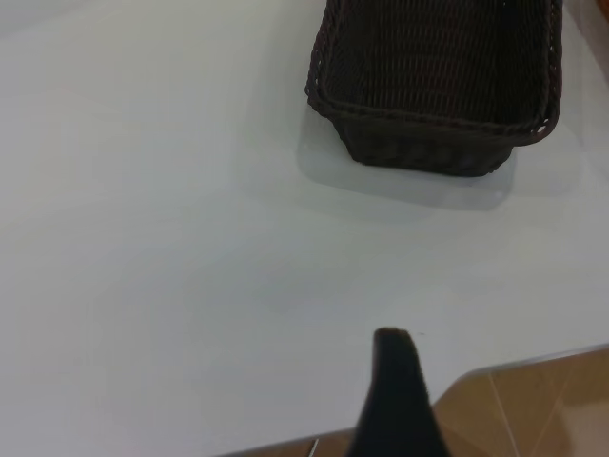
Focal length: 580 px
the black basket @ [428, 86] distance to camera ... 584 mm
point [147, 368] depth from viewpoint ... 469 mm
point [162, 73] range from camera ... 615 mm
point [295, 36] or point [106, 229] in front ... point [106, 229]
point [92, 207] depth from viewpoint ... 540 mm
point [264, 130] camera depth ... 578 mm
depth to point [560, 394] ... 1196 mm
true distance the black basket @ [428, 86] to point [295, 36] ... 159 mm
